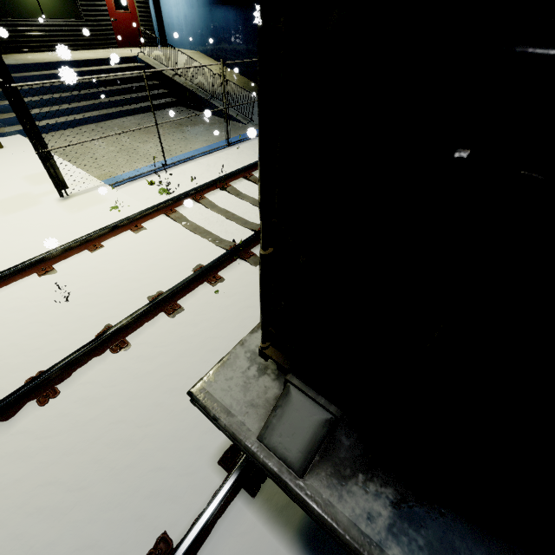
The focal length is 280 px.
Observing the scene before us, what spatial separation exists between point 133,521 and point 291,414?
2006mm

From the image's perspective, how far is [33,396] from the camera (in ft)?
9.45

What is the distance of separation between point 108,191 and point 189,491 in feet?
20.0

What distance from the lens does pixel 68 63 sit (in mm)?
10500

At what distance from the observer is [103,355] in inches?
129

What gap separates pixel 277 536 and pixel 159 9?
67.7 ft

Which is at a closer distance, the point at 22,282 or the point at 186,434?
the point at 186,434

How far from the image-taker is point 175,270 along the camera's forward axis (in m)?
4.37

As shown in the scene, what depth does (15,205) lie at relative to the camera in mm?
5562

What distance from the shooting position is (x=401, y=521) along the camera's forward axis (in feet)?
3.91

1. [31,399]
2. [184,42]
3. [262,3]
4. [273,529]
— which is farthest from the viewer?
[184,42]

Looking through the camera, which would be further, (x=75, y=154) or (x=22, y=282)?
(x=75, y=154)

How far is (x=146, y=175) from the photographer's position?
7078mm

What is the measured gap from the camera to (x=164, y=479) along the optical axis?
245 centimetres

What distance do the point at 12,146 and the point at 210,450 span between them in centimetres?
1002

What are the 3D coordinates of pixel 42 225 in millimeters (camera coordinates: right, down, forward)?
(-4336, -970, 5129)

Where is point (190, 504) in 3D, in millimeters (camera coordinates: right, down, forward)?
(-730, 1899, 2324)

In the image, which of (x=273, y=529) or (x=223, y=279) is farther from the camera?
(x=223, y=279)

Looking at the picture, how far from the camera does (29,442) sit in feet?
8.52

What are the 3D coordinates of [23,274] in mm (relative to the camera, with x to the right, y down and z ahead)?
(-3781, -45, 4137)

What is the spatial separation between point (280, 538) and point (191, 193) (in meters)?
5.67

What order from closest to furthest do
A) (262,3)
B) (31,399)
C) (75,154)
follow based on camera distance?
(262,3), (31,399), (75,154)

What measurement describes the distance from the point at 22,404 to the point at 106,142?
841 centimetres
